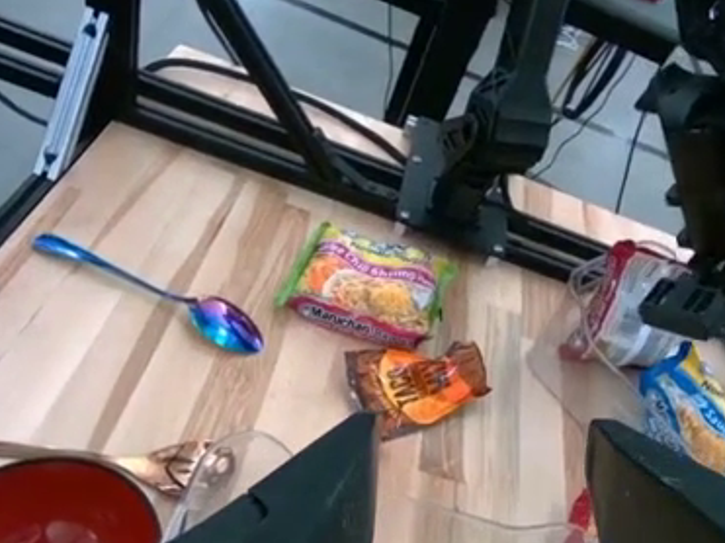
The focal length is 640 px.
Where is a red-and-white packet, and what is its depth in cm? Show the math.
Position in the image: (632, 342)
Endpoints: (611, 361), (665, 255)
Size in the image = sqrt((665 - 611)**2 + (361 - 255)**2) = 119 px
Real size ~ 11.4 cm
Distance from the camera = focal length * real size / size in the image = 640 * 11.4 / 119 = 61.3 cm
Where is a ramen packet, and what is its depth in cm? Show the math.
Position in the image: (362, 286)
Endpoints: (295, 262), (439, 310)
Size in the image = sqrt((439 - 295)**2 + (310 - 262)**2) = 152 px
Real size ~ 13.8 cm
Distance from the camera = focal length * real size / size in the image = 640 * 13.8 / 152 = 58.1 cm
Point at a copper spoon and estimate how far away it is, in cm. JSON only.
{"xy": [163, 469], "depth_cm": 41.9}
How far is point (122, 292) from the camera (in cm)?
51.1
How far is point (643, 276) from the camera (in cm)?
59.9
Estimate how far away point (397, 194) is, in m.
0.687
